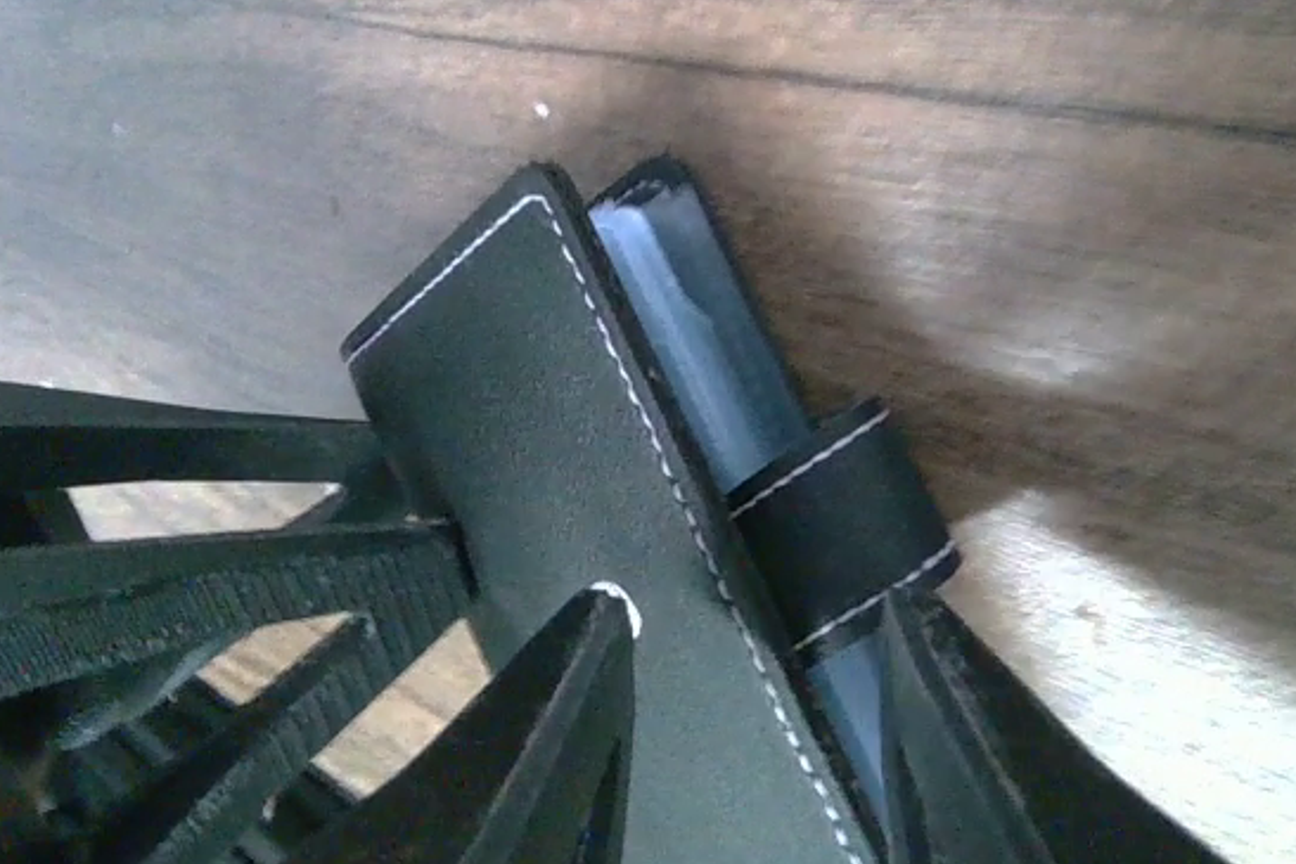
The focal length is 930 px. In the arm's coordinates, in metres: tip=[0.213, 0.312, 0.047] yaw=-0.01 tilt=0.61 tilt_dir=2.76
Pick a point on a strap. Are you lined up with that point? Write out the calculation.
Strap: pixel (847, 531)
Where the gripper would land if lowered straight down: (816, 596)
Offset right in the picture ~ 0.002 m
Offset up in the picture ~ 0.007 m
Picture right, in the arm's axes = (cos(yaw), sin(yaw)) = (cos(-0.01), sin(-0.01)) = (1.000, -0.010)
Picture up, in the arm's axes = (-sin(yaw), cos(yaw)) = (0.010, 1.000)
Move = offset right * picture right + offset up * picture up = 0.002 * (1.000, -0.010) + 0.007 * (0.010, 1.000) = (0.002, 0.007) m
Goal = tip + move = (0.213, 0.312) + (0.002, 0.007) = (0.215, 0.319) m
Distance to move = sqrt(0.002**2 + 0.007**2) = 0.007 m
Lined up (within 0.02 m)? 0.007 < 0.02, so yes
